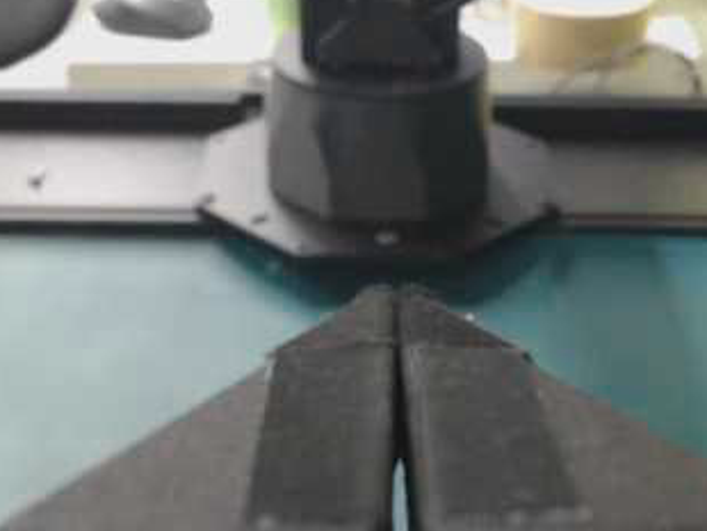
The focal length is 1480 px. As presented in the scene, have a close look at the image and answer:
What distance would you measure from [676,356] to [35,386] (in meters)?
0.284

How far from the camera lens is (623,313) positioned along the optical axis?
69.7 centimetres

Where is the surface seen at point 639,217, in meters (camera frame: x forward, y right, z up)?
(0.781, 0.151, 0.025)

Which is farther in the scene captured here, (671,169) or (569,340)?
(671,169)

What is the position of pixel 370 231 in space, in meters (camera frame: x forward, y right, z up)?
(0.726, 0.008, 0.017)

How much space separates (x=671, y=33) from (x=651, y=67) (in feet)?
0.227

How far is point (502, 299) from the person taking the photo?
0.705 m

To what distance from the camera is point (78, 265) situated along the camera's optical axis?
73.9 centimetres

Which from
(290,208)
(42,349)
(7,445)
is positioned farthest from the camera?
(290,208)

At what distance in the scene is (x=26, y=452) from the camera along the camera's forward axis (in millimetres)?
602

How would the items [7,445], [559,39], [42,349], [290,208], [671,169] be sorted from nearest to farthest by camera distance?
[7,445] → [42,349] → [290,208] → [671,169] → [559,39]

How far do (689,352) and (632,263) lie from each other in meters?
0.084

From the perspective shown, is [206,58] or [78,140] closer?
[78,140]

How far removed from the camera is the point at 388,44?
0.684 metres

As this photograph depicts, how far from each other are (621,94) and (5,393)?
0.514 m

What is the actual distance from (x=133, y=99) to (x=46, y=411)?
12.40 inches

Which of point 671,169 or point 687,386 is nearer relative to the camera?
point 687,386

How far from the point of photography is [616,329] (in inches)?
26.94

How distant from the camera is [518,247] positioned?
0.753 metres

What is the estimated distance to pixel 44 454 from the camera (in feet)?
1.972

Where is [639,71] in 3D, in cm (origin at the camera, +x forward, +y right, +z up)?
(102.6, 19.8, 13.4)

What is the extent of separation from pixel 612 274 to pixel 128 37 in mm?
473

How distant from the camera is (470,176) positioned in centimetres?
73.5
